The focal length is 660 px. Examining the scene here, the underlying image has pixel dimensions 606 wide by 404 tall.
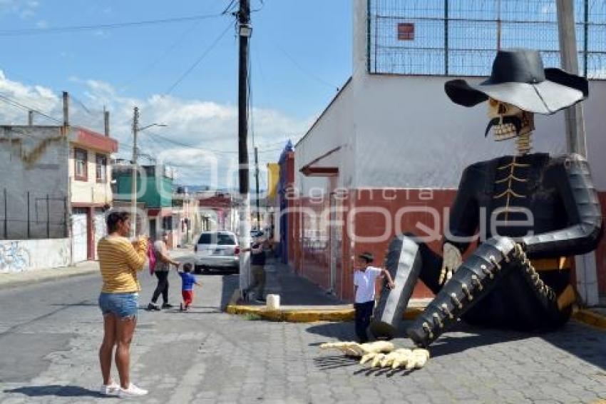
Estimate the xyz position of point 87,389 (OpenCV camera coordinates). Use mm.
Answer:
(-1911, 1658, 5852)

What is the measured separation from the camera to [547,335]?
7.82 metres

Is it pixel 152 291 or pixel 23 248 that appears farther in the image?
pixel 23 248

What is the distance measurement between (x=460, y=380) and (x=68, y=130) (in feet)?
81.4

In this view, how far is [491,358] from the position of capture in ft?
22.5

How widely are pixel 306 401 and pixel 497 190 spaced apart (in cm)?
381

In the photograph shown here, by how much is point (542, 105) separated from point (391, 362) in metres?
3.43

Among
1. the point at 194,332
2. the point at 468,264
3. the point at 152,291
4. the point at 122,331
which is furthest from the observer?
the point at 152,291

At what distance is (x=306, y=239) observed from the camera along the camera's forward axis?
17.2 m

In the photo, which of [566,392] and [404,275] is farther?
[404,275]

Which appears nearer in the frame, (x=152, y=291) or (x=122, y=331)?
(x=122, y=331)

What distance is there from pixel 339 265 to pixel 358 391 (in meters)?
6.24

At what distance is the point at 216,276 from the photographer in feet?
65.1

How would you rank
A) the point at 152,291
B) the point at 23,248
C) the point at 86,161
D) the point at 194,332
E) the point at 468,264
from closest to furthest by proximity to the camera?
the point at 468,264 < the point at 194,332 < the point at 152,291 < the point at 23,248 < the point at 86,161

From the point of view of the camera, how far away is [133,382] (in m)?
6.12

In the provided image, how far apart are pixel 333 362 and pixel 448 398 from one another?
63.4 inches

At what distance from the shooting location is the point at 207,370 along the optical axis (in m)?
6.62

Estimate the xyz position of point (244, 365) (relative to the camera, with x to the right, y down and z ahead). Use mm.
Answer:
(-608, 1692, 6828)

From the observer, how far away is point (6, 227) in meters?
27.8

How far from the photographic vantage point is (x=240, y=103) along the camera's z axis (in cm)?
1227

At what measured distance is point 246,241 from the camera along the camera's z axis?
11836 millimetres

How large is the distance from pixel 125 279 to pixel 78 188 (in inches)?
972

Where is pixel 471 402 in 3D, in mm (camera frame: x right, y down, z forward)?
(1382, 1639, 5414)
